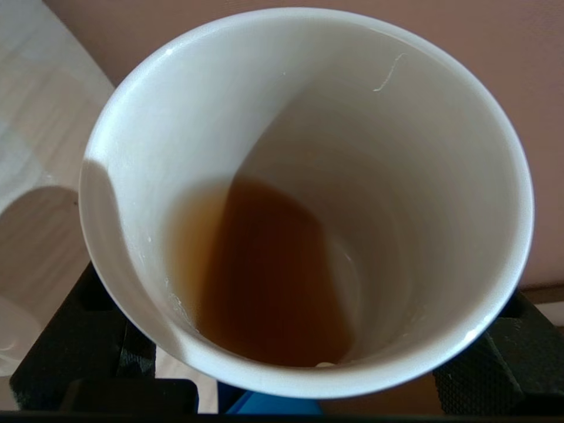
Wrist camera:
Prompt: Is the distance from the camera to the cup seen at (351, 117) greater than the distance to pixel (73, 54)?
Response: no

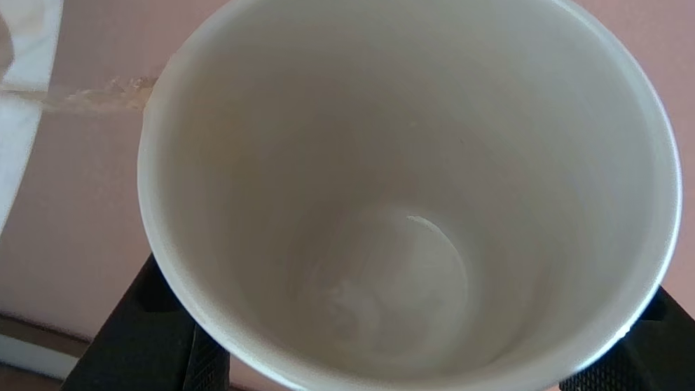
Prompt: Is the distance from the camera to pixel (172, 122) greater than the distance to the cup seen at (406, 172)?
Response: no

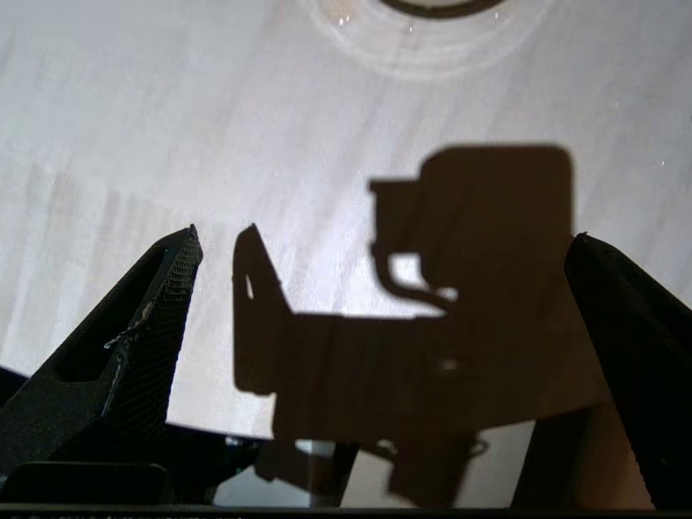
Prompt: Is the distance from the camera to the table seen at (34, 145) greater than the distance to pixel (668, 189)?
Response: yes

